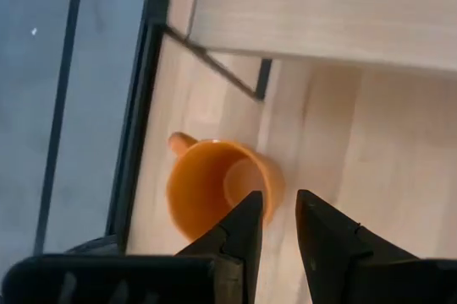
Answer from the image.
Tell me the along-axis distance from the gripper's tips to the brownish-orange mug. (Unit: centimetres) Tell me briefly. 16.7 centimetres.
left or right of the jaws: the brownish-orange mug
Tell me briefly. The brownish-orange mug? left.
